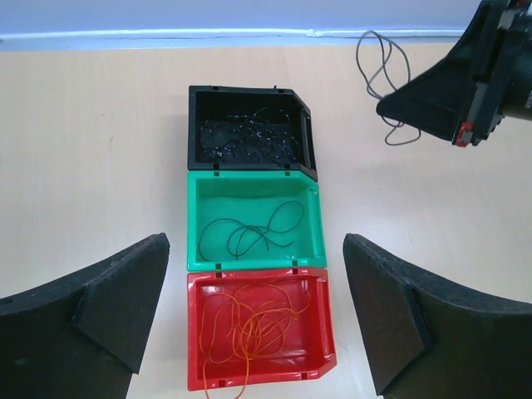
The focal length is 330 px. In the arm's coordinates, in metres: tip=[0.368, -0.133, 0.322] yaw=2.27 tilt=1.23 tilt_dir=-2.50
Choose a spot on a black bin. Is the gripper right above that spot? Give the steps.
Black bin: at (243, 129)
Spot straight below the gripper: (229, 291)
Gap right in the picture ~ 0.013 m
Gap up in the picture ~ 0.241 m
Picture right, in the arm's axes = (cos(yaw), sin(yaw)) = (cos(2.27), sin(2.27)) = (-0.644, 0.765)
Picture up, in the arm's axes = (-sin(yaw), cos(yaw)) = (-0.765, -0.644)
Move = gap right * picture right + gap up * picture up = 0.013 * (-0.644, 0.765) + 0.241 * (-0.765, -0.644) = (-0.193, -0.145) m
Target = tip + move = (0.368, -0.133) + (-0.193, -0.145) = (0.175, -0.278) m
Length of the move = sqrt((-0.193)**2 + (-0.145)**2) = 0.241 m
Lined up (within 0.02 m)? 0.241 >= 0.02, so no
